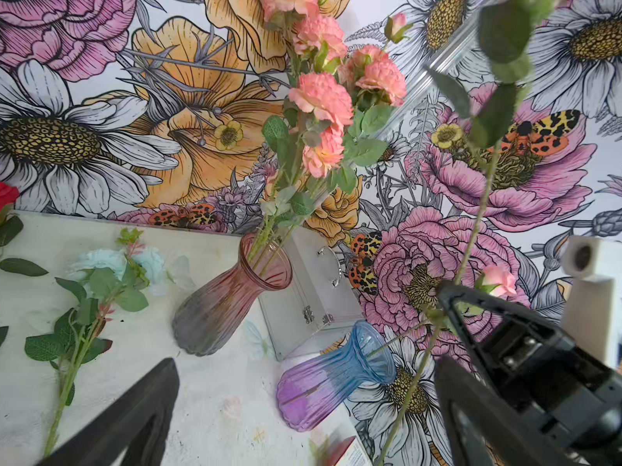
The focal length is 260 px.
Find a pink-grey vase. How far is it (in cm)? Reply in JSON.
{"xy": [210, 314], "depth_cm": 41.7}
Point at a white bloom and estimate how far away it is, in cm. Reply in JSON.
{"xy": [28, 139], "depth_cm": 35.8}
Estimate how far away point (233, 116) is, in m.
0.492
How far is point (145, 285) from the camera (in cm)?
46.0
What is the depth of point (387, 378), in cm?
42.5
